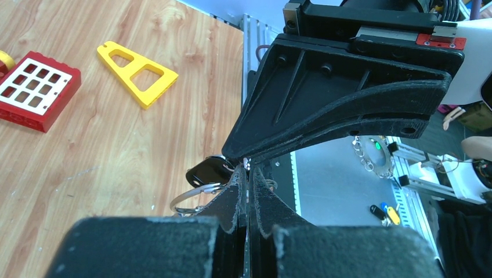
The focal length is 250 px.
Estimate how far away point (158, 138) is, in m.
0.414
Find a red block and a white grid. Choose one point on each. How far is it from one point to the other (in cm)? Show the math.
Red block: pixel (40, 85), depth ≈ 32.9 cm
White grid: pixel (48, 98), depth ≈ 32.7 cm
Gap in the image plane ≈ 2.1 cm
Depth gap = 32.9 − 32.7 = 0.2 cm
Distance = √(gap in the image plane² + depth gap²) = √(2.1² + 0.2²) = 2.1 cm
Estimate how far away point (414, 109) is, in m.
0.131
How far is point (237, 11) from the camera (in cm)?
69.7
